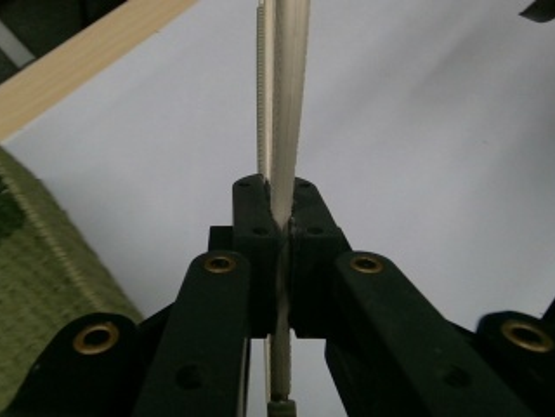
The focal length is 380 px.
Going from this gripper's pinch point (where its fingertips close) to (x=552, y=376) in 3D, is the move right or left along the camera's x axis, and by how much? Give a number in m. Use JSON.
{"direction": "right", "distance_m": 0.043}

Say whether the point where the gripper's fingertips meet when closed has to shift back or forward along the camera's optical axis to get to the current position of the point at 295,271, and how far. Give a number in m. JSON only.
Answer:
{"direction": "back", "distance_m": 0.022}

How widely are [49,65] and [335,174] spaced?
0.393 metres

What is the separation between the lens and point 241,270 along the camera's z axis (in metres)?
0.074

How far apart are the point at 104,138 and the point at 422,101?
344 mm

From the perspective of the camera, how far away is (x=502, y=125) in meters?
0.407

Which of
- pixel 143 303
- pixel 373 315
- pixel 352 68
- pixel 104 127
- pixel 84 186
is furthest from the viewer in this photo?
pixel 352 68

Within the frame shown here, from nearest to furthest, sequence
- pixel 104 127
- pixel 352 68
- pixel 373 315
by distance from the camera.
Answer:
1. pixel 373 315
2. pixel 104 127
3. pixel 352 68

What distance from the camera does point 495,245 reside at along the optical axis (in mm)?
352

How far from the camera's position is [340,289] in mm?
75

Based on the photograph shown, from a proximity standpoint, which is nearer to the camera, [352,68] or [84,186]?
[84,186]

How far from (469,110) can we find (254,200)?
39.0 centimetres

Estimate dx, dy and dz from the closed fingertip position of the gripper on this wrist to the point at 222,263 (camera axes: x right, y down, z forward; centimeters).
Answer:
(-0.7, 1.6, -3.0)

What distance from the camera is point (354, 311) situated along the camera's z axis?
6.9 centimetres

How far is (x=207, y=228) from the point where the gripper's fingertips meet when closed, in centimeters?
25.2

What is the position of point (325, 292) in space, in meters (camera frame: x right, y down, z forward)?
(0.011, 0.019, 0.087)

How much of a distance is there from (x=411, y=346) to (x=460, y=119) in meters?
0.407

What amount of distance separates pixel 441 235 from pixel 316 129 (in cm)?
15.9

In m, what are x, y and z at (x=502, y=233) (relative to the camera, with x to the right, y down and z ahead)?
(0.203, 0.023, 0.358)

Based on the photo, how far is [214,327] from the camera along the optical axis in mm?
60

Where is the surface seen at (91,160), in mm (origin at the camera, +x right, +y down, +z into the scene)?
(-196, -50, 379)

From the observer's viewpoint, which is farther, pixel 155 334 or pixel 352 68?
pixel 352 68

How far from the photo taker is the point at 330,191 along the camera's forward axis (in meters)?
0.369

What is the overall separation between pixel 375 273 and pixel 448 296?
0.291 m

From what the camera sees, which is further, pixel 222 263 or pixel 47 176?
pixel 47 176

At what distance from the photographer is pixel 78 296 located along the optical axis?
0.314m

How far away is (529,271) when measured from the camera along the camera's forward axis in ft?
1.126
